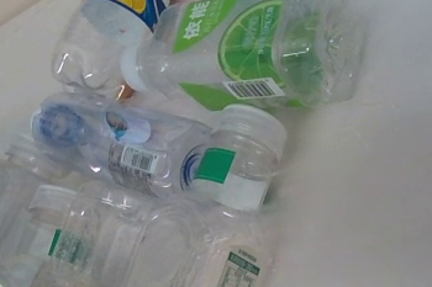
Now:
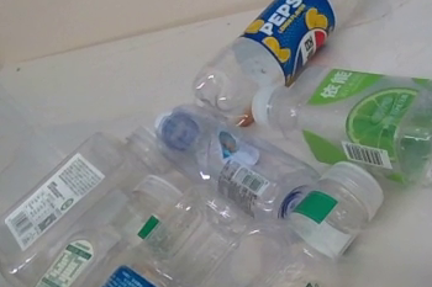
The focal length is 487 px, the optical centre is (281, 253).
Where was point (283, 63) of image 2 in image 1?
[141, 14]
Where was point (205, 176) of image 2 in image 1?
[96, 169]
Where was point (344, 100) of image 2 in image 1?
[209, 35]
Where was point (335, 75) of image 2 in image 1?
[192, 10]
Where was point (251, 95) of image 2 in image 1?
[118, 62]
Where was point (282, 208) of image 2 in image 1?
[183, 178]
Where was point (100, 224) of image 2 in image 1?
[7, 257]
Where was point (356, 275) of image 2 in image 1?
[285, 222]
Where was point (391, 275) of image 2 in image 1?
[321, 210]
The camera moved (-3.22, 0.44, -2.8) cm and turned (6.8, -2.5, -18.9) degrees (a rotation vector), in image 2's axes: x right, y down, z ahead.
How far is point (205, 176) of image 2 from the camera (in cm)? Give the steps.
Same point in image 1: (96, 169)
Lens distortion: small
Corrected for the turn = (96, 169) rotated by (-6.8, 2.5, 18.9) degrees = (149, 177)
Disparity in x = 149 - 205 = -56 px
Pixels from centre = 149 - 281 = -132 px
Depth = (focal length · move right - pixels from centre · move ahead) / disparity = (487 · (-3.22) - (-132) · (-2.8)) / (-56) = (-1568.14 - 369.6) / (-56) = -1937.74 / (-56) = 34.6 cm
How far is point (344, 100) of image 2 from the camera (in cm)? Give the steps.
Same point in image 1: (209, 35)
Lens distortion: small
Corrected for the turn = (209, 35) rotated by (-6.8, 2.5, 18.9) degrees = (295, 93)
Disparity in x = 295 - 344 = -49 px
Pixels from centre = 295 - 281 = 14 px
Depth = (focal length · move right - pixels from centre · move ahead) / disparity = (487 · (-3.22) - 14 · (-2.8)) / (-49) = (-1568.14 - (-39.2)) / (-49) = -1528.94 / (-49) = 31.2 cm
